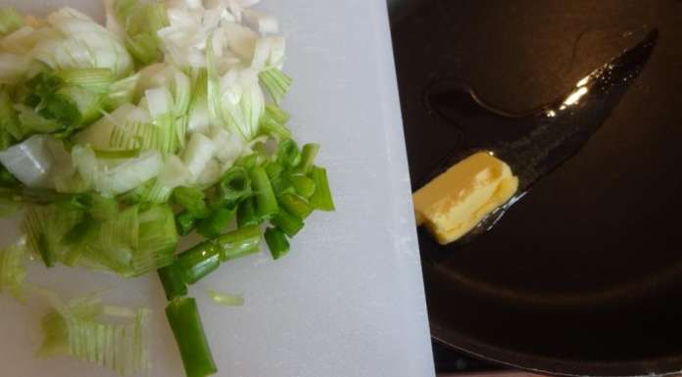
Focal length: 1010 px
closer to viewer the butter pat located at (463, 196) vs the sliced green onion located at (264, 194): the sliced green onion
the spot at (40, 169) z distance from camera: 32 cm
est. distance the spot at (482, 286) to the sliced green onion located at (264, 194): 11 cm
